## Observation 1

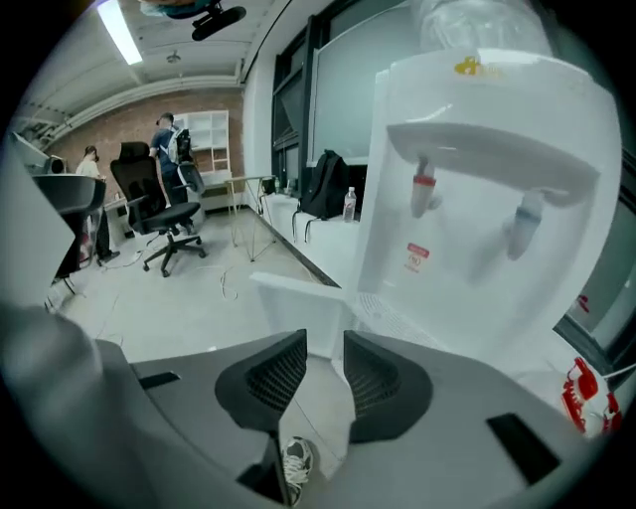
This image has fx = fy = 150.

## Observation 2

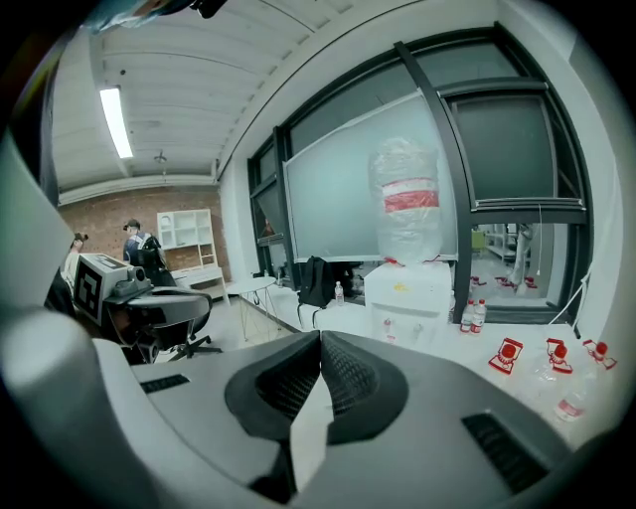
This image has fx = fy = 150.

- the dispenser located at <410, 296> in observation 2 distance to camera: 0.50 meters
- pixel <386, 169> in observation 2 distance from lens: 0.47 meters
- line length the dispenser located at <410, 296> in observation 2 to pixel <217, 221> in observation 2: 4.17 meters
